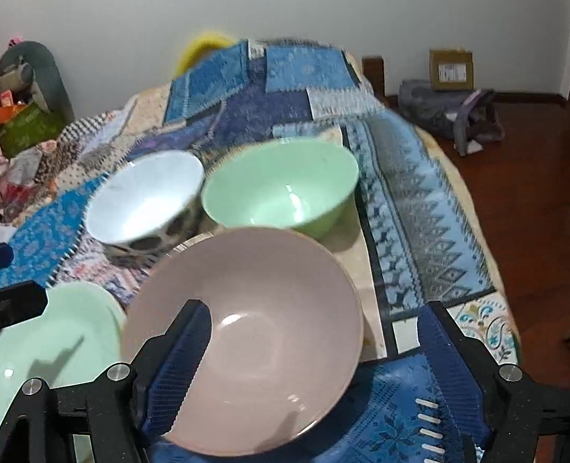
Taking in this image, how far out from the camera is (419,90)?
1333 millimetres

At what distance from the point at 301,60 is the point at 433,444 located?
0.771 meters

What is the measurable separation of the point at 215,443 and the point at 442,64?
1510 mm

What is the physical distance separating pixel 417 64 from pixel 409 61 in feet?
0.171

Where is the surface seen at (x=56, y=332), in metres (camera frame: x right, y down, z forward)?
(-0.226, 0.098, 0.254)

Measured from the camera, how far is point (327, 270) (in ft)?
0.701

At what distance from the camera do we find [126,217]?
0.363 m

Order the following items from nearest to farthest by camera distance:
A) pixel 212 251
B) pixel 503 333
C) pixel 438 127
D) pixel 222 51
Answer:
pixel 503 333
pixel 212 251
pixel 222 51
pixel 438 127

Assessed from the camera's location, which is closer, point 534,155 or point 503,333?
point 503,333

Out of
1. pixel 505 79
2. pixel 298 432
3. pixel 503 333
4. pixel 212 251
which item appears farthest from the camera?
pixel 505 79

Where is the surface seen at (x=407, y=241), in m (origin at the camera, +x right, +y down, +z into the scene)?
(0.099, 0.008, 0.254)

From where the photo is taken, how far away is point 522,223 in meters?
0.963

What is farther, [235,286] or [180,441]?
[235,286]

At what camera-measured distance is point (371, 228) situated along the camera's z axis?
0.920ft

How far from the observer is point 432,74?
1222 millimetres

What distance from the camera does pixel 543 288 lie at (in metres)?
0.771

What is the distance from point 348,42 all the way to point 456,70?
546 millimetres

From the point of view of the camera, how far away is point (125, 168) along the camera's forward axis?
0.372 m

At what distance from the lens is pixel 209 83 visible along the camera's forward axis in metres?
0.759

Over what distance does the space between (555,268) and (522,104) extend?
134.0 centimetres

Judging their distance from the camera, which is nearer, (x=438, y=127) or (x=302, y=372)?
(x=302, y=372)

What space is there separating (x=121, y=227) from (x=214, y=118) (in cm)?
39.5

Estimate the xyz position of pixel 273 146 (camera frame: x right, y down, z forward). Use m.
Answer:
(-0.013, -0.093, 0.353)
